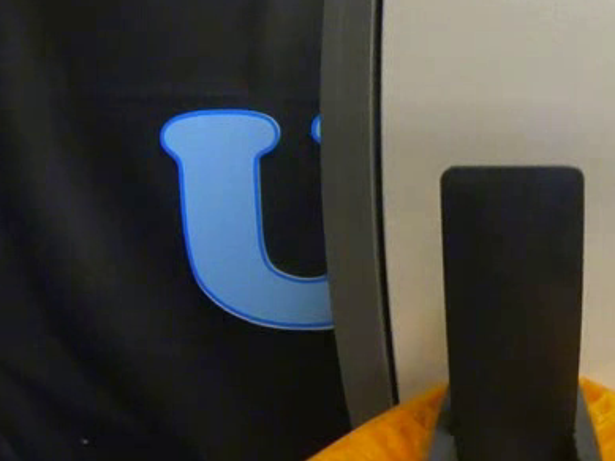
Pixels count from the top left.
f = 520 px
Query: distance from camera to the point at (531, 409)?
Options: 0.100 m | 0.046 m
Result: 0.100 m
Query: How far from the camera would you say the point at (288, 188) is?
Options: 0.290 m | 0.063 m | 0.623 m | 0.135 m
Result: 0.623 m
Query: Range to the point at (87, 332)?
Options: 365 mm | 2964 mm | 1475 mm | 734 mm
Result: 734 mm
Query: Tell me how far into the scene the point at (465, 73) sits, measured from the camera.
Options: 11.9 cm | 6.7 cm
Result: 11.9 cm
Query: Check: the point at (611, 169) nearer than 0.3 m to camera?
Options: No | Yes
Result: Yes
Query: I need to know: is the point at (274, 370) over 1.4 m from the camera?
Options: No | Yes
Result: No
